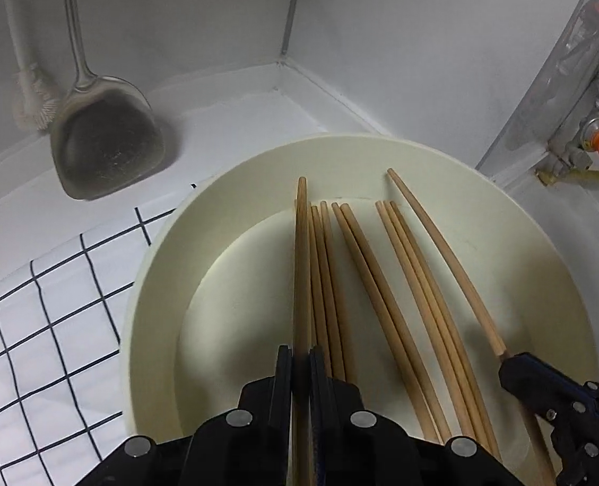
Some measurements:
(1) How far back from the lens is pixel <121, 76>?
(1) 15 centimetres
(2) 25 centimetres
Solution: 2
(2) camera distance: pixel <331, 181> less than pixel <528, 401>?
(1) Yes
(2) No
Solution: 2
(3) Tell me how far into the scene pixel <379, 160> sits, measured from the camera.
(1) 48 centimetres
(2) 23 centimetres
Solution: 2
(4) Please tell me the depth of pixel <275, 471> as seen from the camera.
(1) 6 centimetres
(2) 3 centimetres
Solution: 1
(5) does the camera sit more than 8 centimetres from pixel <508, 422>
(1) Yes
(2) No
Solution: 1
(6) Can you tell if pixel <488, 388> is more than 30 centimetres away from the camera?
(1) No
(2) Yes
Solution: 1
